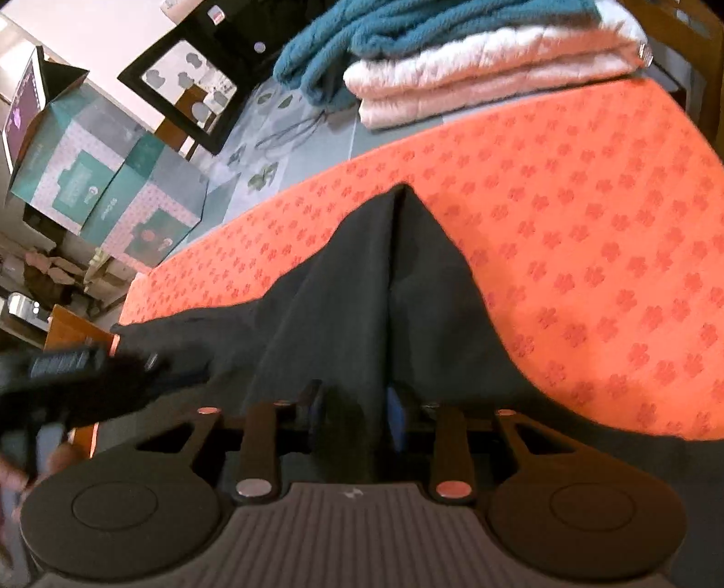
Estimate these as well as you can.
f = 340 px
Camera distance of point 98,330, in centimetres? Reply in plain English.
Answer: Looking through the camera, point 98,330 is about 59.2 cm away.
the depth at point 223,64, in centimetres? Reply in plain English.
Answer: From where the picture was taken, point 223,64 is about 61.9 cm away.
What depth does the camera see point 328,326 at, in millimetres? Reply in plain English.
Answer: Point 328,326 appears at a camera distance of 173 mm.
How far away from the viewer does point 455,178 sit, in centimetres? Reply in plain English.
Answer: The distance between the lens and point 455,178 is 23.1 cm.
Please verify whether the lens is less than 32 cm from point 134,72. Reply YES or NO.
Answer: NO
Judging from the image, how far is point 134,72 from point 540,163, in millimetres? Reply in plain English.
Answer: The Euclidean distance from point 134,72 to point 540,163 measures 651 mm.
